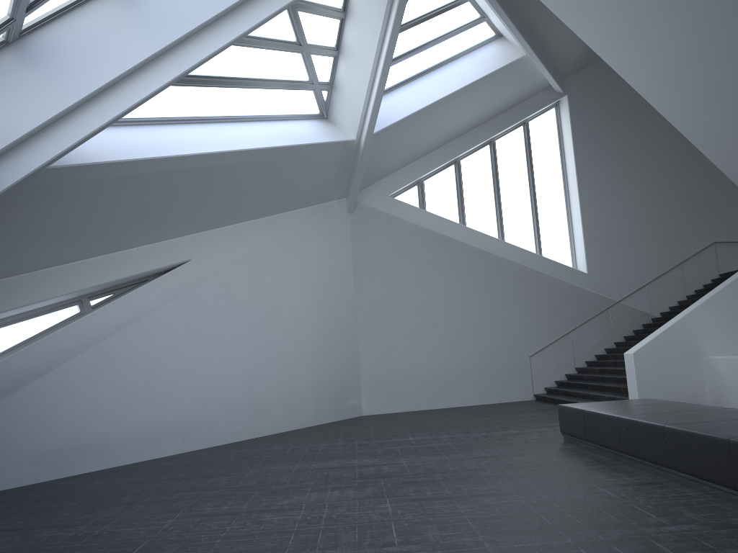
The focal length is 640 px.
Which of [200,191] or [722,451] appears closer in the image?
[722,451]

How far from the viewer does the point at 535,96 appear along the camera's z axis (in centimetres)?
2033

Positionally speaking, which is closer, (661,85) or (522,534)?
(522,534)

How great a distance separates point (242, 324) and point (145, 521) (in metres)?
7.29

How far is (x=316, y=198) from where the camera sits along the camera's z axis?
16.3 m

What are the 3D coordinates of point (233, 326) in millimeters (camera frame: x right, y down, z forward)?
(-2810, 1036, 13220)

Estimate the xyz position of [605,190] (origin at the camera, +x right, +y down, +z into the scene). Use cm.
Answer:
(763, -278, 2060)

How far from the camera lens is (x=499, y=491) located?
6656 millimetres

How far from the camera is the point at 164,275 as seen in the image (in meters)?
12.0

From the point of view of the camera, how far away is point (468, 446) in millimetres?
10041

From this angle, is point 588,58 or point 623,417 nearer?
point 623,417

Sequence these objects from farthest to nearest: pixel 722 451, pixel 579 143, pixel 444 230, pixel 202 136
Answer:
pixel 579 143 → pixel 444 230 → pixel 202 136 → pixel 722 451

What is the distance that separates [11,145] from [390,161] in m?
11.2

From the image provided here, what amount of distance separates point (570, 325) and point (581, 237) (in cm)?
286

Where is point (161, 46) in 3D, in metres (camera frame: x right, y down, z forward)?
(-2.93, -3.25, 9.03)

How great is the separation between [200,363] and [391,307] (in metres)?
6.81

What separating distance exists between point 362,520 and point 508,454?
378 cm

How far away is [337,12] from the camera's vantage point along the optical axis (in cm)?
1386

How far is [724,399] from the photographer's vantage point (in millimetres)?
12112

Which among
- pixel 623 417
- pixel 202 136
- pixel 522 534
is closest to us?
pixel 522 534

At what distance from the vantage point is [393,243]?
714 inches

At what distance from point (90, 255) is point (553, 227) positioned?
1447cm

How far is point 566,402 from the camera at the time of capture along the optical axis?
15.9 meters
